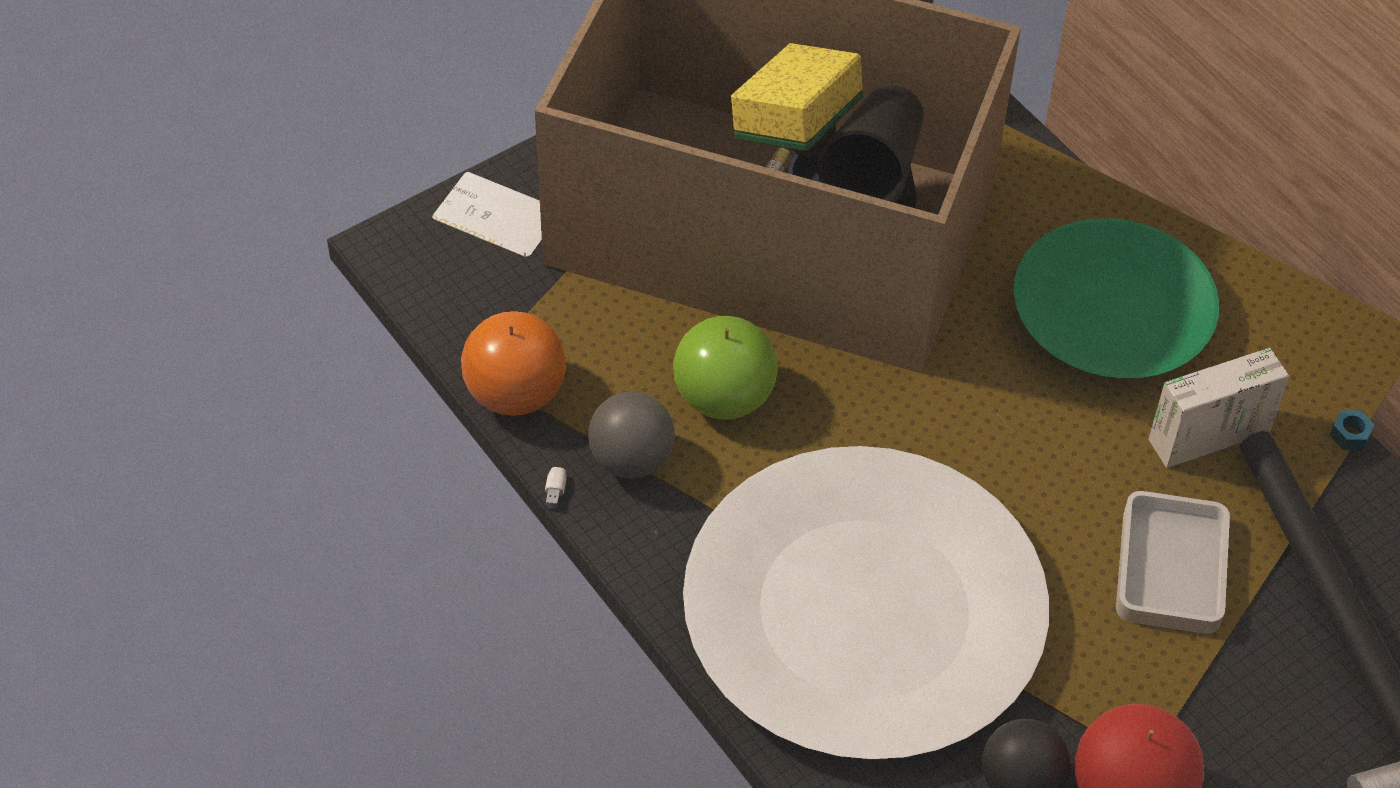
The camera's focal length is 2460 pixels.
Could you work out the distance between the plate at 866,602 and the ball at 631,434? roughly 0.20 m
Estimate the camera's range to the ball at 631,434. roughly 1.71 m
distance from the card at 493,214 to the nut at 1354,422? roughly 0.66 m
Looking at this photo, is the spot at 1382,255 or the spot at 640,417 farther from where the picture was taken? the spot at 1382,255
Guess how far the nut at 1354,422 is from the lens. roughly 1.78 m
